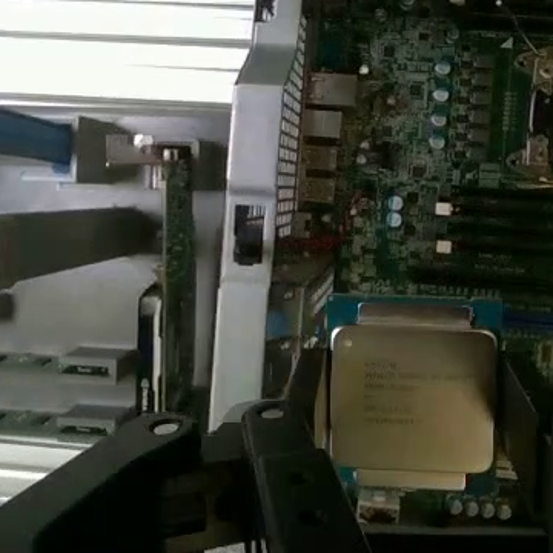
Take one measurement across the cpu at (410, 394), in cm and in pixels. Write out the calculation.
Real size ≈ 4.2 cm
Opposite edges: (408, 488), (414, 299)
Size in the image = √((414 - 408)² + (488 - 299)²) = 189 px
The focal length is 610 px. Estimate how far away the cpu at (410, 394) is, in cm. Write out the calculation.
Depth = focal length · real size / size in the image = 610 · 4.2 / 189 = 13.6 cm
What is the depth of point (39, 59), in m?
0.379
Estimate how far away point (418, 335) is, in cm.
13.6
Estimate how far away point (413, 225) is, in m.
0.347
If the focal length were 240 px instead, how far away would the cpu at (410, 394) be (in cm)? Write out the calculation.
Depth = focal length · real size / size in the image = 240 · 4.2 / 189 = 5.3 cm
